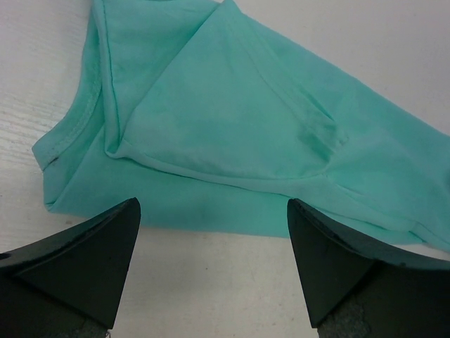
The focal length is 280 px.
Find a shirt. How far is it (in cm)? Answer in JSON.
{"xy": [211, 120], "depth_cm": 23.1}
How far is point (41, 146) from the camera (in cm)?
17.3
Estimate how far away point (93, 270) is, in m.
0.096
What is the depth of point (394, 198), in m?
0.349
